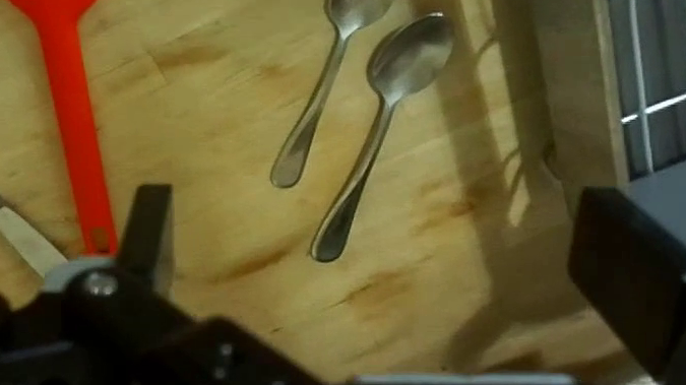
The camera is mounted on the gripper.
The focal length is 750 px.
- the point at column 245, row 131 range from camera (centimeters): 45
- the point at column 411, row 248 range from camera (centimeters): 54
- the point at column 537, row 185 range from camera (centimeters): 53
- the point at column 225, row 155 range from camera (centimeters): 46
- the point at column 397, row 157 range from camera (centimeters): 49
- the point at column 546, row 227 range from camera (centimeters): 56
